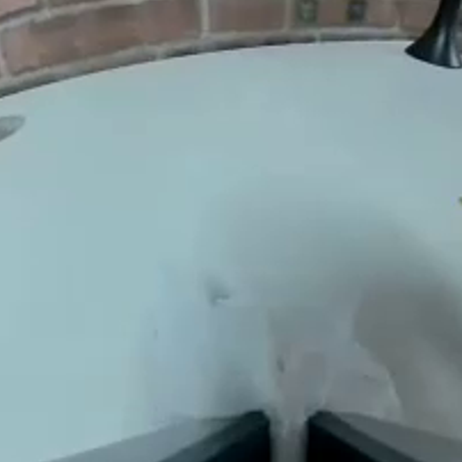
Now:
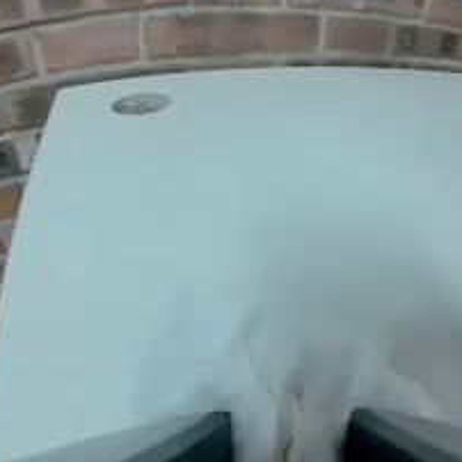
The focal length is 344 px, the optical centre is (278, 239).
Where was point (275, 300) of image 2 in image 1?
[78, 379]
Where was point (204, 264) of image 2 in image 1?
[10, 337]
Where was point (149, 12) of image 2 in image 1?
[3, 25]
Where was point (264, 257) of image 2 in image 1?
[75, 320]
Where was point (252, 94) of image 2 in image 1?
[118, 99]
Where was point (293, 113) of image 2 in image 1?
[158, 115]
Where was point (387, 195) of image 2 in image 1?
[247, 207]
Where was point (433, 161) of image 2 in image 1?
[318, 150]
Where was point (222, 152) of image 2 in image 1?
[62, 180]
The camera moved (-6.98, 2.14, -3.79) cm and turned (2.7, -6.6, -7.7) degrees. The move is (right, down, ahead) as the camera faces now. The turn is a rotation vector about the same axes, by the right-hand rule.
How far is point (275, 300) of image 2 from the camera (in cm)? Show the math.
Match in image 1: (78, 379)
Lens distortion: too large to triangulate
Depth by eye: about 16.3 cm
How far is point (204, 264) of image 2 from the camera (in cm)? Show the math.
Match in image 1: (10, 337)
Lens distortion: too large to triangulate
Depth by eye: about 17.6 cm
